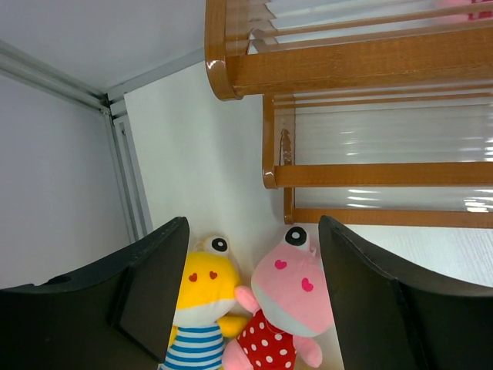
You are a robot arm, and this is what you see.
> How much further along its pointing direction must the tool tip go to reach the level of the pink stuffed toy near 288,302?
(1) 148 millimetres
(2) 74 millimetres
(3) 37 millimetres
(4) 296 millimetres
(3) 37 millimetres
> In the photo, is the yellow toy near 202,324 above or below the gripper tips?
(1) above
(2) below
(2) below
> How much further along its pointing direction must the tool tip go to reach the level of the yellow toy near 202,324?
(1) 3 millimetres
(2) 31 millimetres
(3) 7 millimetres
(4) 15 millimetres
(2) 31 millimetres
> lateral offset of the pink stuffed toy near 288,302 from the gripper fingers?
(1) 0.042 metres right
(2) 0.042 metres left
(1) 0.042 metres right
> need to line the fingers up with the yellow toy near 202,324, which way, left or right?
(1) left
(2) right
(1) left
